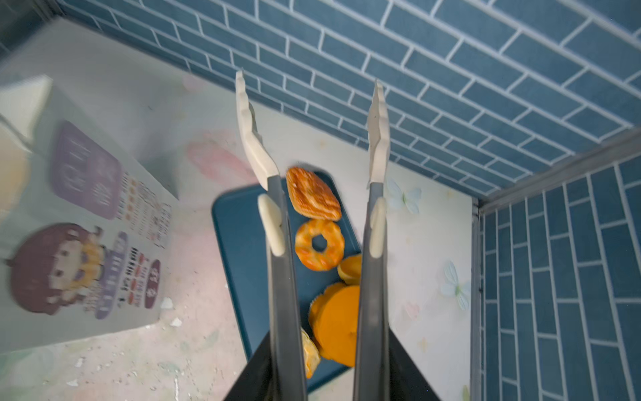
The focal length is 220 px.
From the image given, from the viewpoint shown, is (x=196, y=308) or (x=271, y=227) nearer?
(x=271, y=227)

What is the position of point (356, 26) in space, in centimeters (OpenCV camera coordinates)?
(5.2, -29.4, 38.7)

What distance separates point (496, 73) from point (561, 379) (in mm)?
519

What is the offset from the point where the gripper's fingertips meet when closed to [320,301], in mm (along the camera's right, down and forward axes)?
(-10, 108, 325)

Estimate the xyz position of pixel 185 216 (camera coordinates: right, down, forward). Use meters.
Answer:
(-0.282, 0.012, 0.451)

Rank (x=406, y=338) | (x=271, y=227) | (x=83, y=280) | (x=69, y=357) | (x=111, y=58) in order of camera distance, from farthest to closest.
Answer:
(x=111, y=58) > (x=406, y=338) > (x=69, y=357) > (x=83, y=280) > (x=271, y=227)

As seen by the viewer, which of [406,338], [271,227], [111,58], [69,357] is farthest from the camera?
[111,58]

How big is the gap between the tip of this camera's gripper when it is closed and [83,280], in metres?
0.279

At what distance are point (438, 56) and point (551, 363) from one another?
1.860 feet

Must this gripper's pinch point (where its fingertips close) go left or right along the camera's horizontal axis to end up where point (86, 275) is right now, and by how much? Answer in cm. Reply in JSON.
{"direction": "left", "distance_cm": 24.4}

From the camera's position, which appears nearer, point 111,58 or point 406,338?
point 406,338

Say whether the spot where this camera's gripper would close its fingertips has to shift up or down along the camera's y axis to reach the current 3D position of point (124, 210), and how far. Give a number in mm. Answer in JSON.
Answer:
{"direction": "up", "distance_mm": 51}

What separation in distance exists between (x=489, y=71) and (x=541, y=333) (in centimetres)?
48.4

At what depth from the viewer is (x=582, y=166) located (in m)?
0.468

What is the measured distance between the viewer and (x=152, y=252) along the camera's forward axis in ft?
1.199

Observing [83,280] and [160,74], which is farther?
[160,74]

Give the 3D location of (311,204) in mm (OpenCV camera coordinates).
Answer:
(-28, -11, 458)

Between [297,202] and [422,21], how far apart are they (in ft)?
1.147

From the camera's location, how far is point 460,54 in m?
0.380

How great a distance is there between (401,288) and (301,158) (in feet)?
1.223

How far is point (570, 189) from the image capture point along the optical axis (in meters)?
0.488

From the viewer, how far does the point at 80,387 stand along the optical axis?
34.0 cm

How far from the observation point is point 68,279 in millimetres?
211

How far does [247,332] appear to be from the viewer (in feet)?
1.345

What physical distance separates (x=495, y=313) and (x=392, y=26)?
619 mm

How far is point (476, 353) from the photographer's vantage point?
20.92 inches

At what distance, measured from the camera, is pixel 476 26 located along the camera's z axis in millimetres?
345
